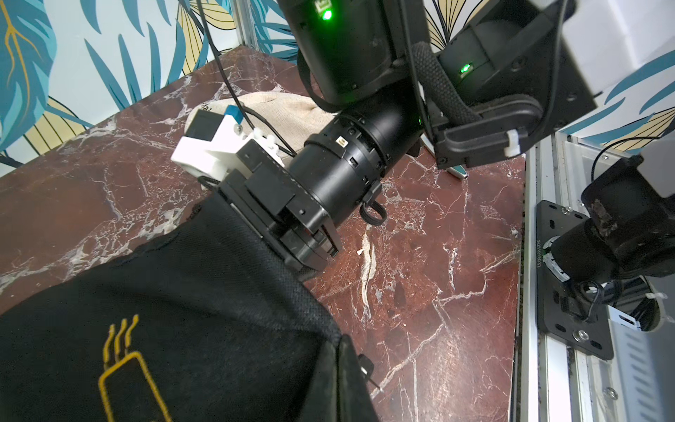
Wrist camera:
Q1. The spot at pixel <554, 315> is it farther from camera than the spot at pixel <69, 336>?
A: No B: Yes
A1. B

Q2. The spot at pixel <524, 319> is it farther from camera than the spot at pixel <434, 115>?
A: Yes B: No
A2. A

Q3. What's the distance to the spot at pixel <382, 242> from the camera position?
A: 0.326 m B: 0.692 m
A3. A

